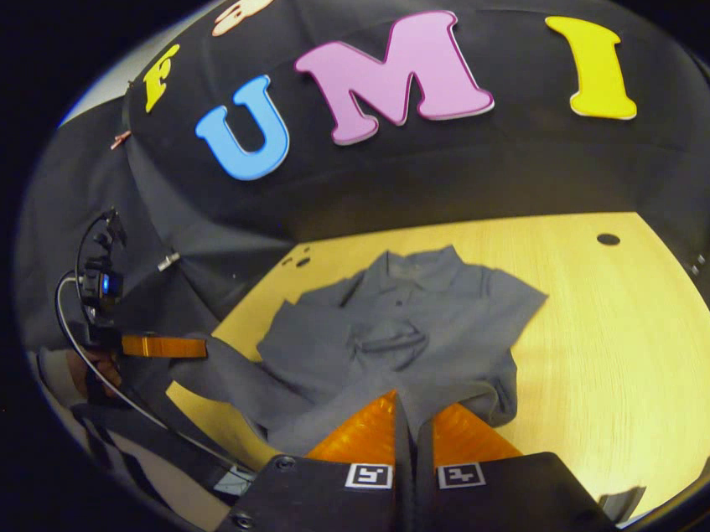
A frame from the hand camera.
Please compare point 370,144 and the pale yellow wooden tabletop at pixel 627,364 and say which is nearer to the camera. Answer in a sentence.
Looking at point 370,144 and the pale yellow wooden tabletop at pixel 627,364, the camera sits closer to the pale yellow wooden tabletop at pixel 627,364.
Please report the distance between the lens and point 554,356. Round it. Answer in a sentence.
Seen from the camera, point 554,356 lies at a depth of 26 cm.
Is point 443,240 further back in the scene than point 390,438?
Yes.
whether point 194,174 is farther from the viewer than point 566,232
Yes.
How distant is the pale yellow wooden tabletop at pixel 627,364 from point 329,157? Round it. Answer in a sentence.
The vector from point 329,157 to the pale yellow wooden tabletop at pixel 627,364 has a length of 74 cm.
